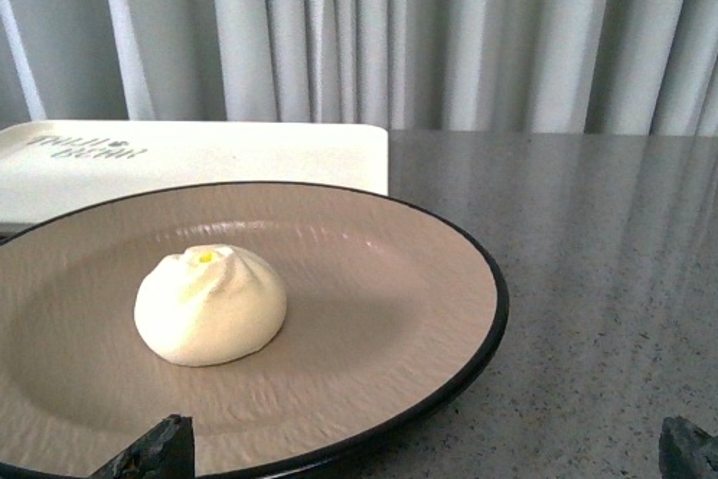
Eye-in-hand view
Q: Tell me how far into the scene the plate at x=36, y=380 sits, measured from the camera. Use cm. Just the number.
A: 21
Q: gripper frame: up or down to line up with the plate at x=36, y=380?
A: down
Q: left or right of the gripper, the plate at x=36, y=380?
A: left
